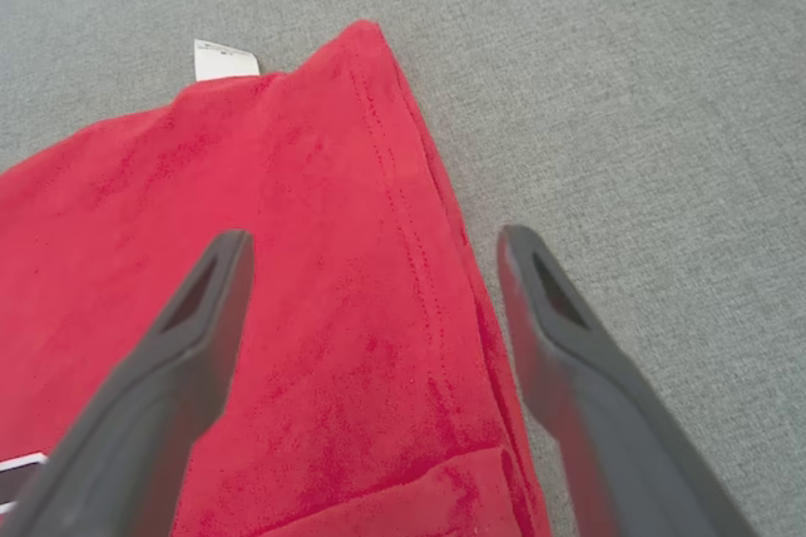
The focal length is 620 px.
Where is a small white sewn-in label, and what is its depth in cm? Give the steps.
Pixel: (219, 62)
Edges: (194, 60), (256, 60)
Span in the image = 256 − 194 = 62 px
True span ≈ 2.6 cm
Depth = focal length × true span / span in the image = 620 × 2.6 / 62 = 26.0 cm
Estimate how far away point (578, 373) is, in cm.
7.9
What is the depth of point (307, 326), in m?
0.205
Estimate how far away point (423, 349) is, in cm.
19.3
